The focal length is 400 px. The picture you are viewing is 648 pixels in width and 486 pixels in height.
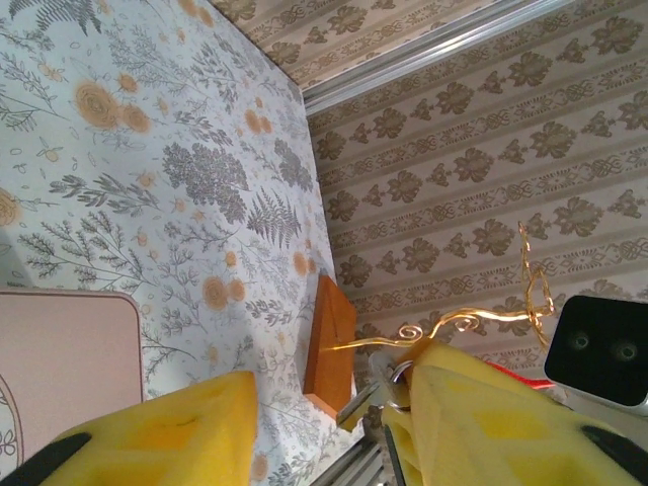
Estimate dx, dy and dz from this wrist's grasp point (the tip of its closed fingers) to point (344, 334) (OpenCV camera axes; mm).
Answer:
(28, 125, 598)

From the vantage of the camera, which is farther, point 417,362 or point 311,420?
point 311,420

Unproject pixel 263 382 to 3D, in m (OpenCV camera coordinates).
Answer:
(-0.078, 0.170, 0.483)

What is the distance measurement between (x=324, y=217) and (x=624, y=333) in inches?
25.83

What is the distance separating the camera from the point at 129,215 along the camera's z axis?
1.206 feet

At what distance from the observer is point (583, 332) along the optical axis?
0.157m

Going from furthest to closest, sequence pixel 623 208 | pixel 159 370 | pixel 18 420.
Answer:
pixel 623 208 > pixel 159 370 > pixel 18 420

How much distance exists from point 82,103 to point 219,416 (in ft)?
1.248

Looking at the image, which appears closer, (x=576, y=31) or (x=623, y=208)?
(x=623, y=208)

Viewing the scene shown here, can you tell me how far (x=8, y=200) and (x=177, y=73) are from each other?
0.278m

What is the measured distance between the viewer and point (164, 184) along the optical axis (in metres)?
0.418

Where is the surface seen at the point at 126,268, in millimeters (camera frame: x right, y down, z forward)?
(-180, 22, 350)

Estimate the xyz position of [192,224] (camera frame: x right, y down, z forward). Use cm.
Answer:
(-15.1, -2.2, 44.1)

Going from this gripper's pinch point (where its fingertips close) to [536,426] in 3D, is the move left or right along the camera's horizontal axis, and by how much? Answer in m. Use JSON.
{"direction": "right", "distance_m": 0.033}

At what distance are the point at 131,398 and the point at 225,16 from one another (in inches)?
24.37

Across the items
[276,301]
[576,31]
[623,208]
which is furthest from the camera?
[576,31]

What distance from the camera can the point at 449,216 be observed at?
2.432ft

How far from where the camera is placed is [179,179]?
44.1 centimetres

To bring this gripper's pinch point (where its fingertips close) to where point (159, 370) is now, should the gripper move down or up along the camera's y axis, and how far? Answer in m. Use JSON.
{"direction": "down", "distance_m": 0.080}

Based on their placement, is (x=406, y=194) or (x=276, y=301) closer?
(x=276, y=301)

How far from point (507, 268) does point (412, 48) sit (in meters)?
0.468

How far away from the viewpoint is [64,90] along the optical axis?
33.8 centimetres

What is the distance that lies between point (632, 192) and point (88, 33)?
766 millimetres

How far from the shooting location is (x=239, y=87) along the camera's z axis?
0.613 meters

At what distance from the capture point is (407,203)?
0.779 meters

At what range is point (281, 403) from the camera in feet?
1.663

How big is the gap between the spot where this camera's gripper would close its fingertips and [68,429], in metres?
0.179
